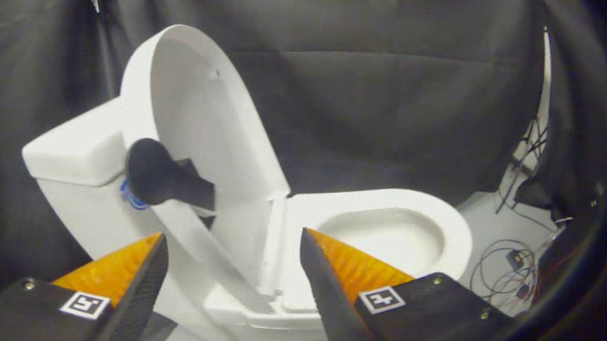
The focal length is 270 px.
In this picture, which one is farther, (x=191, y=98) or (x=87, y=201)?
(x=191, y=98)

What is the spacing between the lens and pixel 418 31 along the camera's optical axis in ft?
1.961

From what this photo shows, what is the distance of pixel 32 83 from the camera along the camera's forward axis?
0.964 feet

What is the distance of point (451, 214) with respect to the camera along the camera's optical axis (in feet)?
1.555

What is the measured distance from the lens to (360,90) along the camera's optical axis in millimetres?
699

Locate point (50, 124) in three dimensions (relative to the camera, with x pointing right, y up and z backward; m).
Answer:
(-0.521, 0.095, -0.361)

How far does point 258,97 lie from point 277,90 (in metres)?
0.060

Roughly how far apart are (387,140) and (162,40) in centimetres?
68.7

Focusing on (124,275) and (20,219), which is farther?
(20,219)

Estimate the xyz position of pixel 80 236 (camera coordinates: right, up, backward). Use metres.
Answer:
(-0.273, -0.112, -0.244)

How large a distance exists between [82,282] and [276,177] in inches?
20.36

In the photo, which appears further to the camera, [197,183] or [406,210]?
[406,210]

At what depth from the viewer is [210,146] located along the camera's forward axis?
386mm

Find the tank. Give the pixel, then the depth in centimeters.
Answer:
(74, 151), 15.6 centimeters

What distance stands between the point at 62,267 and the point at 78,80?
53.9 cm

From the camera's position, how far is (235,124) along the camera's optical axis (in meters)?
0.487

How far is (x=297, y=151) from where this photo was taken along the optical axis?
812 mm

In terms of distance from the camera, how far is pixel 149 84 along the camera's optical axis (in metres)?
0.176
